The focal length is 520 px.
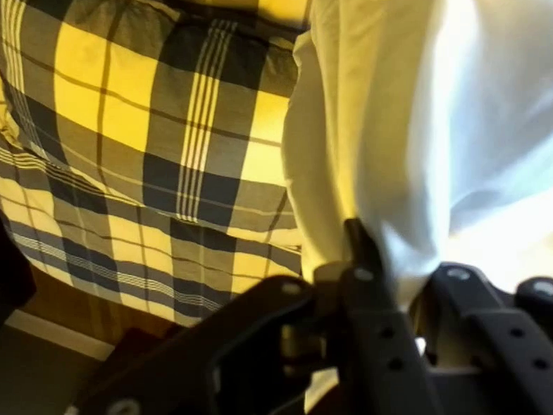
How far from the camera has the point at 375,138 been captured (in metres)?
0.136

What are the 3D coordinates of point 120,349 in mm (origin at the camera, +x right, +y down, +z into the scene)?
(-849, 769, 2833)

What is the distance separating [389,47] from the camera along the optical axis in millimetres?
134

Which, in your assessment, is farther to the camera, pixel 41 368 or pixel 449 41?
pixel 41 368

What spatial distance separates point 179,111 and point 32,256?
90.3 centimetres

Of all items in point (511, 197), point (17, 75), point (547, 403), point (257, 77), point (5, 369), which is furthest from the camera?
point (5, 369)

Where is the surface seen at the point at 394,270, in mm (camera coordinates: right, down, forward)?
(31, 16, 135)

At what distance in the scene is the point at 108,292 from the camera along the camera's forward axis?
1.442 m

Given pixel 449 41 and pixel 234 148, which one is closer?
pixel 449 41

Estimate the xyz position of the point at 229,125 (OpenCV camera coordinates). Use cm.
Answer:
(-7.1, -12.4, 77.3)

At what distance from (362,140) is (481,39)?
4.1 centimetres

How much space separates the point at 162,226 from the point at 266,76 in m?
0.545

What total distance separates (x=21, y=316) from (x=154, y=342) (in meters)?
0.801

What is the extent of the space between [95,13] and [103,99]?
0.406 feet

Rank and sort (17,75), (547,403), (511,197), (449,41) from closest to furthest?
(547,403) → (449,41) → (511,197) → (17,75)

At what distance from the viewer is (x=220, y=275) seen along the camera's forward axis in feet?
4.080

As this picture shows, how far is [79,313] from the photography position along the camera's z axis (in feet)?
9.252

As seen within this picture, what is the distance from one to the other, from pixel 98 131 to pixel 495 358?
0.819 metres

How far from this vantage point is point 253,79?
2.445ft

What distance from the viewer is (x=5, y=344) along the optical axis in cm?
283.6

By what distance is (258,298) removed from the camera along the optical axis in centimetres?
11.6

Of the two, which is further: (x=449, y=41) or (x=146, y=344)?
(x=146, y=344)

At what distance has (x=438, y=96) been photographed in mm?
131
